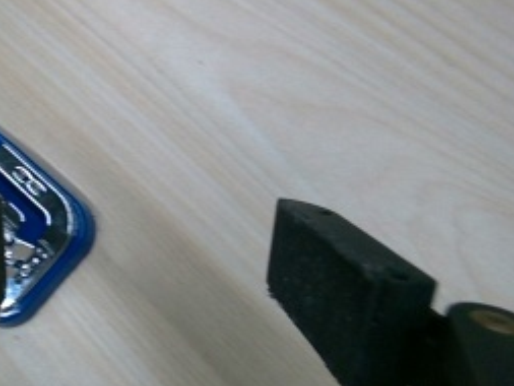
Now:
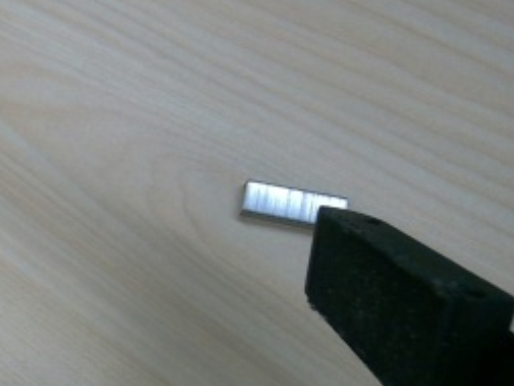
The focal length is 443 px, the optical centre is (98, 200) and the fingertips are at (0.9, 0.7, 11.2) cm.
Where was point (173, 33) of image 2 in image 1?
[466, 36]
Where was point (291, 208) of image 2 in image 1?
out of view
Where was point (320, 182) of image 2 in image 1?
out of view
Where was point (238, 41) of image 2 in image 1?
out of view
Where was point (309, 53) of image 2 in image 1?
out of view
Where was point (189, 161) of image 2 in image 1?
[470, 196]
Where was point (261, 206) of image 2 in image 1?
out of view
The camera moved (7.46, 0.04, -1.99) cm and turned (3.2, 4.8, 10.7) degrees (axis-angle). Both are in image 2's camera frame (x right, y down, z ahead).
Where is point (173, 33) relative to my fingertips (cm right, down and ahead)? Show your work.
In image 1: (466, 36)
Lens distortion: small
Corrected for the turn = (466, 36) rotated by (-3.2, -4.8, -10.7) degrees = (370, 16)
Disparity in x = 370 - 173 = 197 px
Pixels from centre = 370 - 98 = 272 px
Depth = (focal length * move right - pixels from centre * move ahead) / disparity = (443 * 7.46 - 272 * (-1.99)) / 197 = (3304.78 - (-541.28)) / 197 = 3846.06 / 197 = 19.5 cm
Right of the camera = (x - centre x) * depth / focal length = (173 - 98) * 19.5 / 443 = 3.3 cm
Down from the camera = (y - centre y) * depth / focal length = (33 - 200) * 19.5 / 443 = -7.4 cm
From the fingertips = (right, down, depth) - fingertips = (3.3, -7.4, 19.5) - (0.9, 0.7, 11.2) = (2.4, -8.1, 8.3) cm
Would closing now pinch that exact spot? no
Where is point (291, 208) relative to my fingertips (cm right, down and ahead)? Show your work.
In image 1: out of view, so can't triangulate
Estimated depth ~ 16.2 cm
Right of the camera = (x - centre x) * depth / focal length = (291 - 98) * 16.2 / 443 = 7.1 cm
Down from the camera = (y - centre y) * depth / focal length = (208 - 200) * 16.2 / 443 = 0.3 cm
From the fingertips = (right, down, depth) - fingertips = (7.1, 0.3, 16.2) - (0.9, 0.7, 11.2) = (6.2, -0.4, 5.0) cm
Would closing now pinch that exact spot? no
